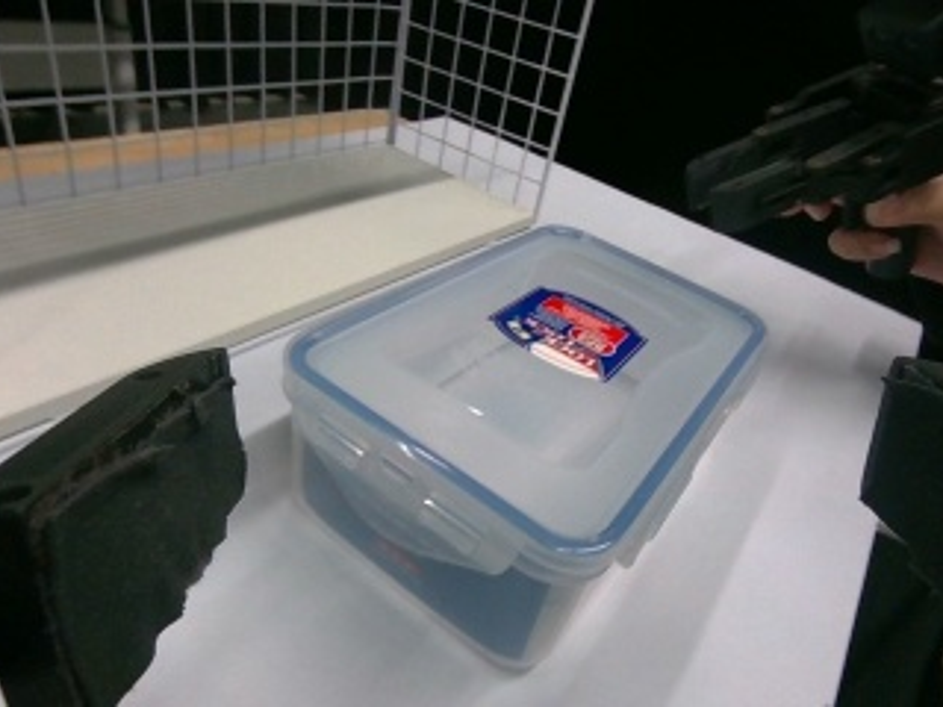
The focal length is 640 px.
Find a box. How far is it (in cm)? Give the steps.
Position in the image: (517, 393)
Opposite edges: (380, 295), (662, 518)
Span in the image = sqrt((662 - 380)^2 + (518 - 295)^2) = 360 px
Physical span: about 12.6 cm
Depth = focal length * physical span / span in the image = 640 * 12.6 / 360 = 22.4 cm
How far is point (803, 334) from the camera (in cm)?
44.8
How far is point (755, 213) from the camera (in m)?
0.30
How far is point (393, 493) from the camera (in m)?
0.19
